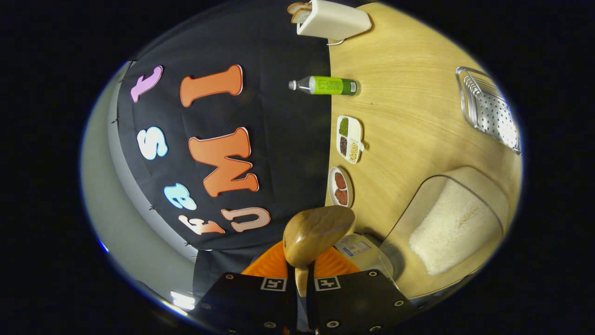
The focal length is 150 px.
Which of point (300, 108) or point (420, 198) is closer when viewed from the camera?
point (420, 198)

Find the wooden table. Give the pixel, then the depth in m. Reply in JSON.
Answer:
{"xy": [409, 120], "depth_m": 0.228}

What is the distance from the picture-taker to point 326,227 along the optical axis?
8.3cm

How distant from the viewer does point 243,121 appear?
1.928ft

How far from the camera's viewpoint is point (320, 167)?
31.65 inches

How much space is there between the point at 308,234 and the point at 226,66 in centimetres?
70.8

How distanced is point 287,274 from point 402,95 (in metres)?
0.373

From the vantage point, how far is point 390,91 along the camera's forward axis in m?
0.249

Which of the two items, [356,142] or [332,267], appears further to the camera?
[356,142]

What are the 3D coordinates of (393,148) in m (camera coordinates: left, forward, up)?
(-0.230, 0.304, 0.061)

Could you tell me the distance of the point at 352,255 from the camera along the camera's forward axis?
0.953 feet

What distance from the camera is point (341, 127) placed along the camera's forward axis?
0.522 meters

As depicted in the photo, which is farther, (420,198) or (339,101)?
(339,101)

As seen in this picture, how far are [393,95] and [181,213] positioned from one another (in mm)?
1267

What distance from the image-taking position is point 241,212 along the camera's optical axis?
33.14 inches

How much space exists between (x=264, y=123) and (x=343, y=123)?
0.336m

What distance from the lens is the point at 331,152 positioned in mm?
739

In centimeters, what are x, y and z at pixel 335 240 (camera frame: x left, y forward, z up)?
(-2.4, 8.5, -5.1)
